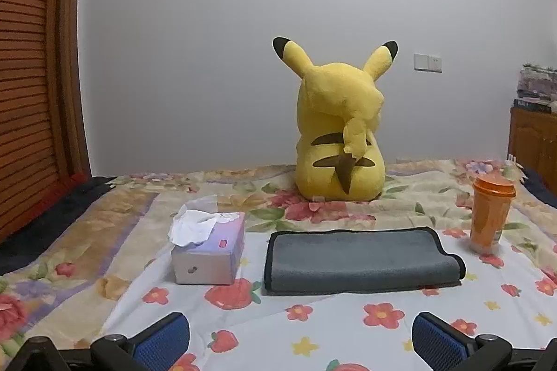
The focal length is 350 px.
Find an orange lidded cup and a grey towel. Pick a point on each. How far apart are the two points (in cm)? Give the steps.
Orange lidded cup: at (491, 216), depth ≈ 53.8 cm
Grey towel: at (358, 260), depth ≈ 53.1 cm
Difference in the image plane ≈ 25.1 cm
Depth difference = 53.8 − 53.1 = 0.7 cm
Total distance = √(difference in the image plane² + depth difference²) = √(25.1² + 0.7²) = 25.1 cm
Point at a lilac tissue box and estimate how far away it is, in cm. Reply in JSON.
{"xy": [209, 256], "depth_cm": 47.3}
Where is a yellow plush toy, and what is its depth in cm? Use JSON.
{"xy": [340, 132], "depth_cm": 81.3}
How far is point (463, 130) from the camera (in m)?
1.809
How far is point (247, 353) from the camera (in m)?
0.362
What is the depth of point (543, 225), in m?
0.732
